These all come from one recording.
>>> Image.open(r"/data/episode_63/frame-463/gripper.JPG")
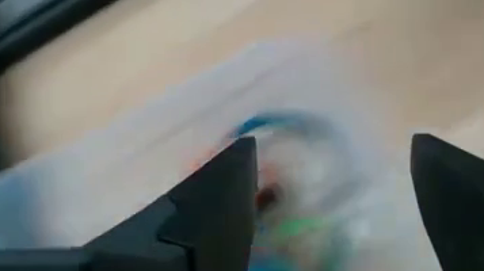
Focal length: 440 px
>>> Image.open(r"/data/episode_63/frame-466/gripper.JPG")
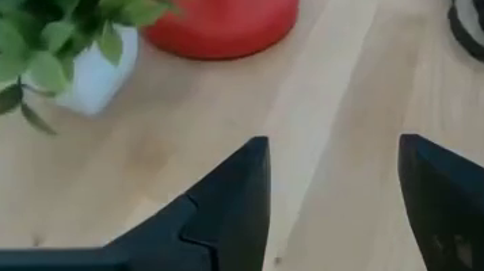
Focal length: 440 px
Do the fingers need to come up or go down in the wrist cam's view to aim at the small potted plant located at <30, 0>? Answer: Up
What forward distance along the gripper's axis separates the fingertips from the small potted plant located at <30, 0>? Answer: 4.8 inches
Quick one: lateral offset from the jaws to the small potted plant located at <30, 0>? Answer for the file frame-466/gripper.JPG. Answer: 5.6 inches left
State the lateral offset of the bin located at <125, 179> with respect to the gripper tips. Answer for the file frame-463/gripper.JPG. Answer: 4.5 inches left
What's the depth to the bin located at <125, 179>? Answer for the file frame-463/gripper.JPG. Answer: 10.8 inches
